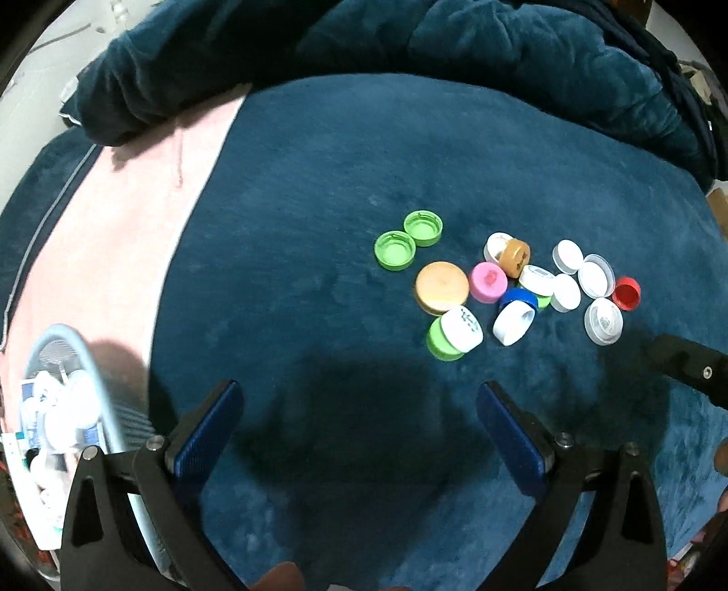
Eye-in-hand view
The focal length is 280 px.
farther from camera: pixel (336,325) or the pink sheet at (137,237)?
pink sheet at (137,237)

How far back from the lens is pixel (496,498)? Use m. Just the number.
0.135

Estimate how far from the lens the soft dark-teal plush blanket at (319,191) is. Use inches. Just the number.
9.5

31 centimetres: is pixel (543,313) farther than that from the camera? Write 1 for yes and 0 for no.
0

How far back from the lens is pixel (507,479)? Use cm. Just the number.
13.9

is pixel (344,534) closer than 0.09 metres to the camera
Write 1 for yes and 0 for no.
0

